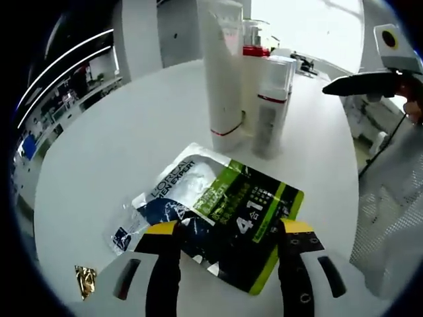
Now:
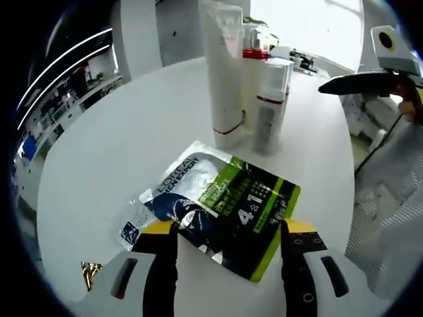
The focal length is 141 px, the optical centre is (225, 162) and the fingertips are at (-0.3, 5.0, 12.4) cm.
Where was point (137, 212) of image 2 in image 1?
[130, 217]
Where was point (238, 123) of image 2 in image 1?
[238, 124]
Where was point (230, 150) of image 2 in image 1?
[229, 152]
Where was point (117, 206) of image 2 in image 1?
[112, 208]
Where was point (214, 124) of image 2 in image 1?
[212, 125]
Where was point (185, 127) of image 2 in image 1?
[182, 128]
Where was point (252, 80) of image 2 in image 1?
[253, 78]
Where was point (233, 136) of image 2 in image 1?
[232, 138]
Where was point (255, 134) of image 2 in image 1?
[255, 135]
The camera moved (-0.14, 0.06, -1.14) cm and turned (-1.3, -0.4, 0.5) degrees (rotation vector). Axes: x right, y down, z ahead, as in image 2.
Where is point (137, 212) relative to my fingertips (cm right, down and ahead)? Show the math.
Same point in image 1: (130, 217)
Lens distortion: too large to triangulate
Depth by eye: about 13.8 cm
Right of the camera: about -10.7 cm
Down from the camera: about 6.0 cm
Offset = (right, down, depth) - fingertips = (-10.7, 6.0, 13.8) - (-0.3, 5.0, 12.4) = (-10.4, 1.0, 1.4) cm
Would the fingertips close on that exact spot? no
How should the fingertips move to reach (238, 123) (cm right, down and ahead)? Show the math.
Same point in image 1: (238, 124)
Lens distortion: small
With the camera's turn undone = (238, 124) rotated by (1.3, 0.4, -0.5) degrees = (239, 120)
Parallax in y = 120 - 123 = -3 px, too small to triangulate
Depth by eye: about 17.1 cm
Right of the camera: about 1.7 cm
Down from the camera: about -5.0 cm
Offset = (right, down, depth) - fingertips = (1.7, -5.0, 17.1) - (-0.3, 5.0, 12.4) = (2.0, -10.0, 4.7) cm
Would the fingertips close on that exact spot? no
